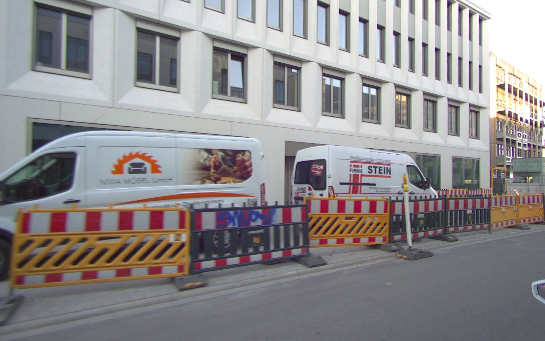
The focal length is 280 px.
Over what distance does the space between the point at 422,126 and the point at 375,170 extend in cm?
1060

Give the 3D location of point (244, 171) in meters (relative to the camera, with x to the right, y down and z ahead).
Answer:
(-0.68, -0.02, 6.27)

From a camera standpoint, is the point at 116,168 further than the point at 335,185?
No

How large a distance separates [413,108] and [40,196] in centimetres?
1709

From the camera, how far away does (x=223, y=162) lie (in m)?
6.02

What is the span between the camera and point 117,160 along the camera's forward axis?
5036mm

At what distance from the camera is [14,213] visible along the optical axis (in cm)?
354

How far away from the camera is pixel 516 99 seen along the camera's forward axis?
164ft

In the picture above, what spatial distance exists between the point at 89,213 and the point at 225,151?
9.43ft

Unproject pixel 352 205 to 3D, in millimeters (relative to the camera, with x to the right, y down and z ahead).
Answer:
(1621, 648, 5825)

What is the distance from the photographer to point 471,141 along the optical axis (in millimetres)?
19326

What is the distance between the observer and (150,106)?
917cm

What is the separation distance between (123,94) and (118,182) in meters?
5.01

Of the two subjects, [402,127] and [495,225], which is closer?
[495,225]

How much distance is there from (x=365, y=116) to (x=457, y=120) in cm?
855

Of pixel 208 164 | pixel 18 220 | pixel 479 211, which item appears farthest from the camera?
pixel 479 211

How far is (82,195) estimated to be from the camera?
4.73m

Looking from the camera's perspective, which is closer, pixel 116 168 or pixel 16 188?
pixel 16 188

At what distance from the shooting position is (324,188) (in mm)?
7569

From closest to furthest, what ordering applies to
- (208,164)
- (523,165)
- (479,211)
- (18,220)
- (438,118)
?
(18,220) < (208,164) < (479,211) < (438,118) < (523,165)

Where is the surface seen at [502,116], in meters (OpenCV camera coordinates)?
(34.95, -8.23, 42.77)

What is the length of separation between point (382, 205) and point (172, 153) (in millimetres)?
4545

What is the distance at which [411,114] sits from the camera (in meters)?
16.2
